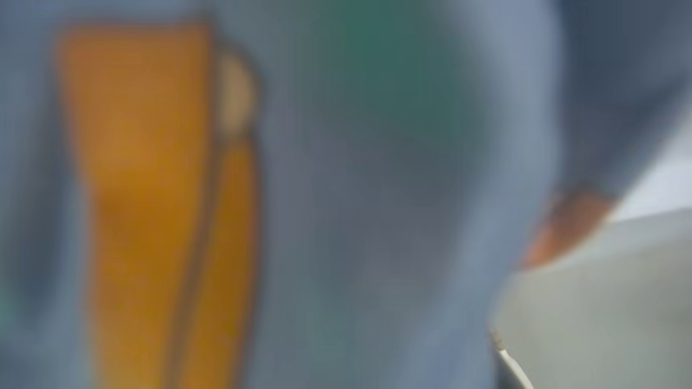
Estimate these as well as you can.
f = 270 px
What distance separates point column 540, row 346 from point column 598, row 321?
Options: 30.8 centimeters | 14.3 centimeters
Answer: 14.3 centimeters
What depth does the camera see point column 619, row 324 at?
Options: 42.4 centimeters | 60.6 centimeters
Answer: 42.4 centimeters
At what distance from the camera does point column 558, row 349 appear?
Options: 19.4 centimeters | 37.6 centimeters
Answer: 37.6 centimeters
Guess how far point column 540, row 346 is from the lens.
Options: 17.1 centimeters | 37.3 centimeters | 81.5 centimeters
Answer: 37.3 centimeters
